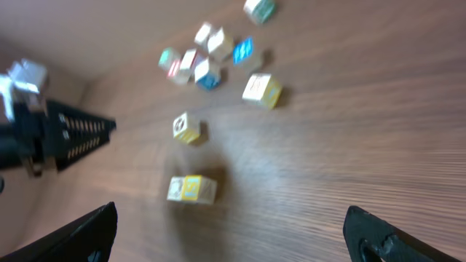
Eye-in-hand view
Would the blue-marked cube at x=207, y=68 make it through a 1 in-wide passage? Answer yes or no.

No

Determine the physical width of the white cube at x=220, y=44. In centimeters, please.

4.4 cm

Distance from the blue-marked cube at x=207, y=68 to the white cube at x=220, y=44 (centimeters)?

4.7 cm

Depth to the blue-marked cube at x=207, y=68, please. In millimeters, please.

371 mm

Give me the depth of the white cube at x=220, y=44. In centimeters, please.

37.9 cm

